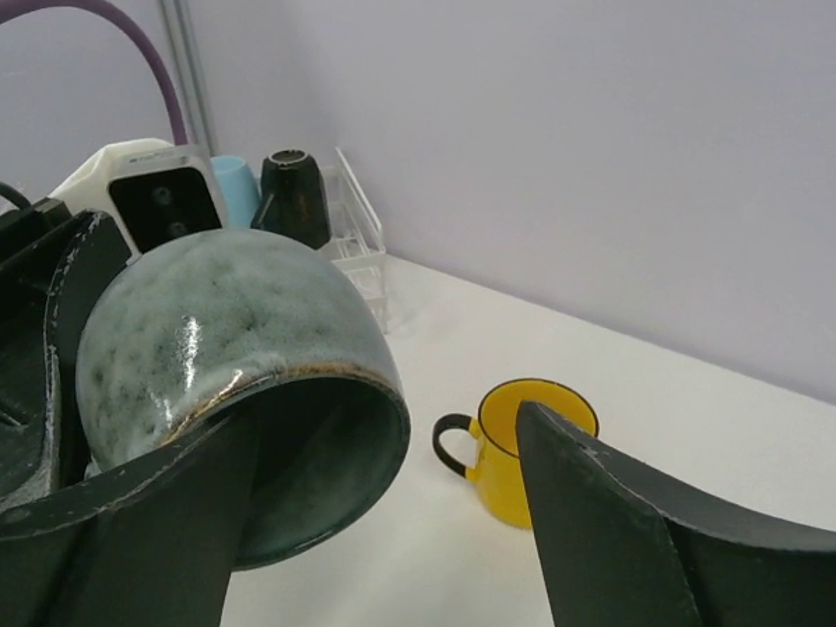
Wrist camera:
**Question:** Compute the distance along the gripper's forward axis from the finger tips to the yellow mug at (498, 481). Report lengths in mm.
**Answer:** Looks like 99 mm.

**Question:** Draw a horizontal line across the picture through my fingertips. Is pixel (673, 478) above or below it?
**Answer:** Pixel (673, 478) appears below the fingertips in the picture.

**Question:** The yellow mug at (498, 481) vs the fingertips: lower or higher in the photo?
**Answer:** In the photo, the yellow mug at (498, 481) appears lower than the fingertips.

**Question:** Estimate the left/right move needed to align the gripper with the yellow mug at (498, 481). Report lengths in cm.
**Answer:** Close to 7.7 cm right.

